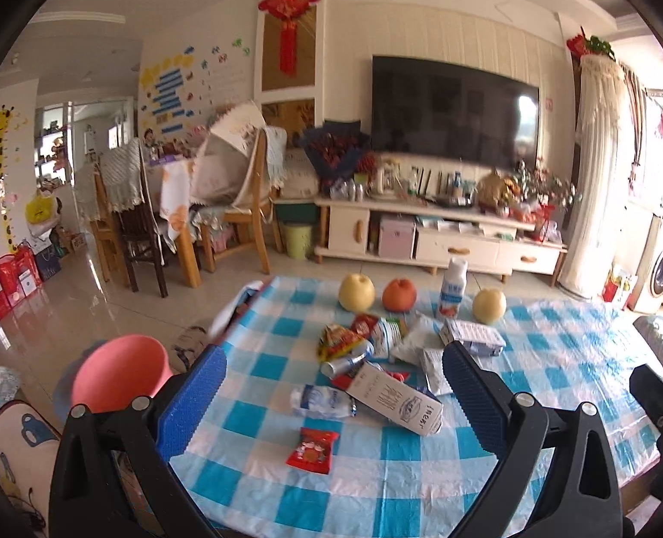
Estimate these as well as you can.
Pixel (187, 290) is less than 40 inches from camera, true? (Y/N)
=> N
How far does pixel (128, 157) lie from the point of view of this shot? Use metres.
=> Approx. 0.945 metres
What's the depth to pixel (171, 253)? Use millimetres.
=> Approx. 1571 millimetres
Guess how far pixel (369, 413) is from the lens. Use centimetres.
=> Approx. 34.5 centimetres
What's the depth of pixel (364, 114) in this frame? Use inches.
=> Approx. 62.4 inches
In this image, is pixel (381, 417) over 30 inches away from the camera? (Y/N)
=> N
